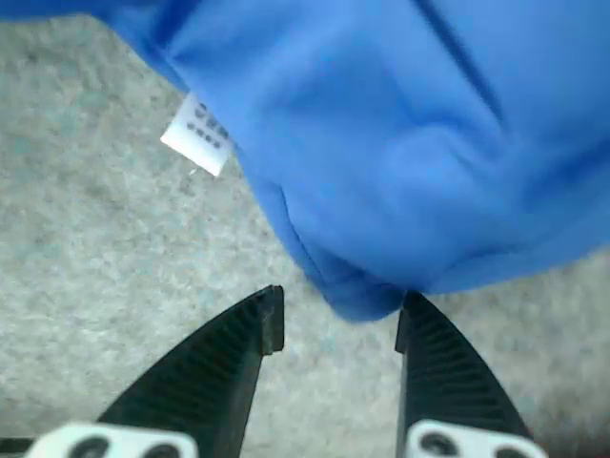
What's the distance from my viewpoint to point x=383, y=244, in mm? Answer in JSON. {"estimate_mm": 117}
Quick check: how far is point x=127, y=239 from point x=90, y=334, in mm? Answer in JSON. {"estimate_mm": 44}
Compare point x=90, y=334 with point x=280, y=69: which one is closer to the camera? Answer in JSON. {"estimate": "point x=280, y=69"}
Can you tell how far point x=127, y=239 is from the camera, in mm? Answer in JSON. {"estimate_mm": 132}
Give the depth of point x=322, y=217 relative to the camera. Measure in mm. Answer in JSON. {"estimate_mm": 115}
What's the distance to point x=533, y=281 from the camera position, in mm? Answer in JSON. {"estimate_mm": 132}
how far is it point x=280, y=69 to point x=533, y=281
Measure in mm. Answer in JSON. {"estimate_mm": 97}
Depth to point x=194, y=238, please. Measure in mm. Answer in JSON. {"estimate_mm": 130}
